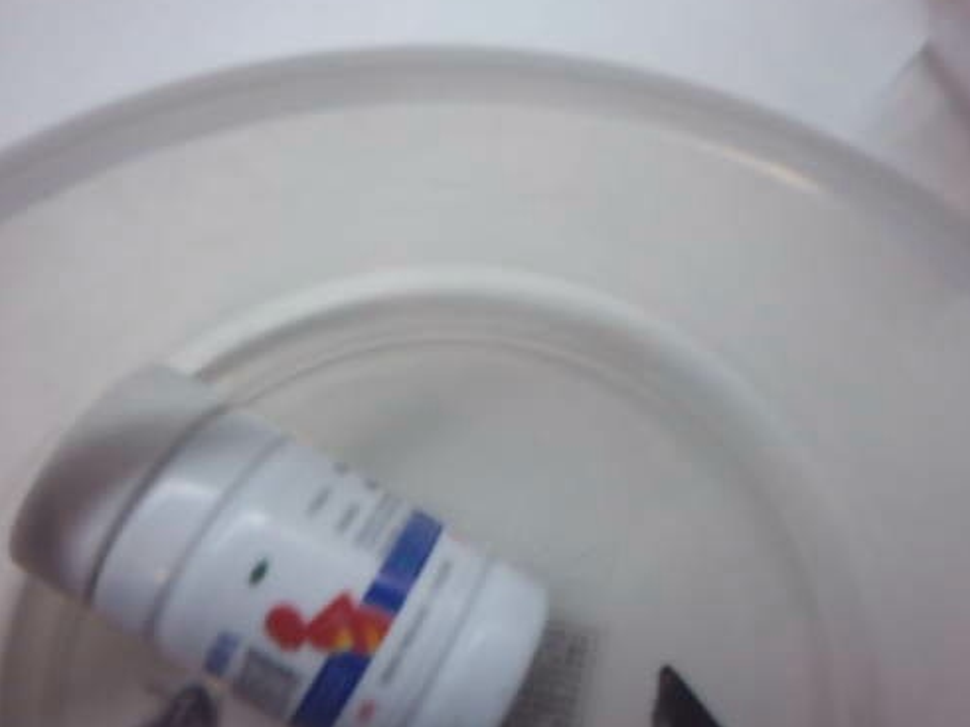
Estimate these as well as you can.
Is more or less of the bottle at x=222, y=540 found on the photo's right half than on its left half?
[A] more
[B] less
B
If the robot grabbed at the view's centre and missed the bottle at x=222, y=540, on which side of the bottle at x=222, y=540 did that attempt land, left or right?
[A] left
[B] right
B
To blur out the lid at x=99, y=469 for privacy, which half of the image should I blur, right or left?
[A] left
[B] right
A
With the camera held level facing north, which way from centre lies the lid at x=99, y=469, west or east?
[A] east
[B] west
B
